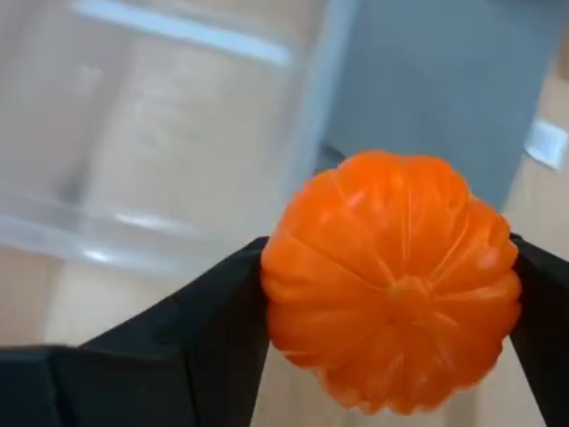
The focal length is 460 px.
Quick one: is the orange toy fruit under 1.9 cm wide? No
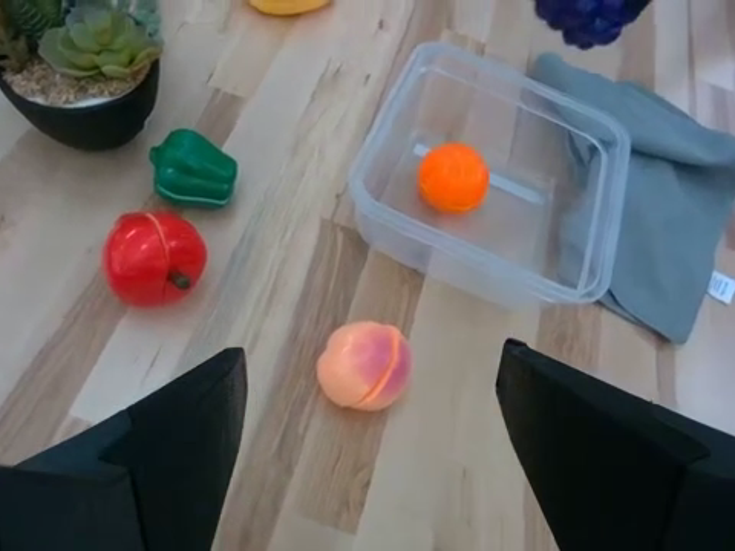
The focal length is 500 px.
Quick one: is the red fruit at x=153, y=247 under 9 cm wide? Yes
